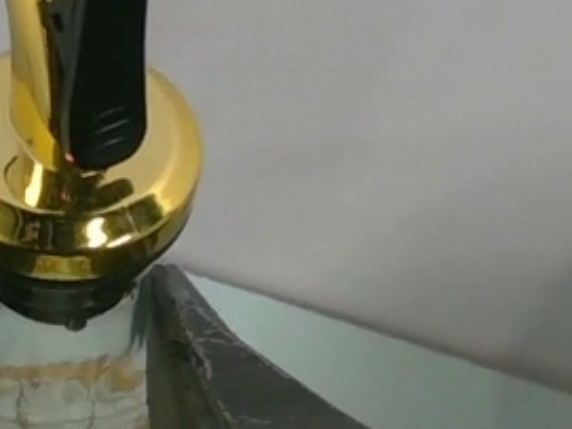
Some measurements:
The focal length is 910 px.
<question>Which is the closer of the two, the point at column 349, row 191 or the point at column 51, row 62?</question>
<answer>The point at column 51, row 62</answer>
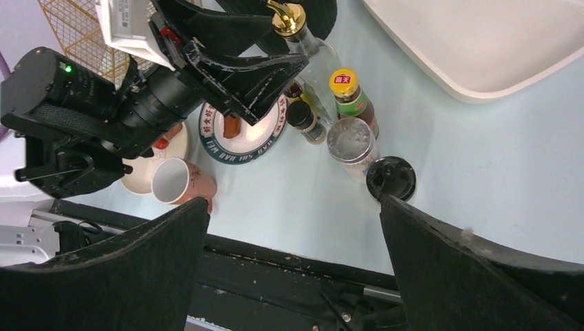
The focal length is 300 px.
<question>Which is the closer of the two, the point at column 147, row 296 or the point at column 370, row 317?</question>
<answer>The point at column 147, row 296</answer>
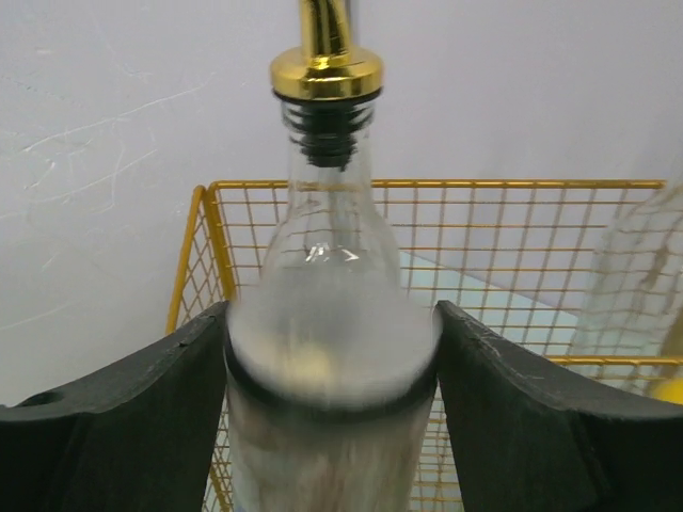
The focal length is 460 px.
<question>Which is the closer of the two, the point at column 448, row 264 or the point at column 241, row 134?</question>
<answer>The point at column 241, row 134</answer>
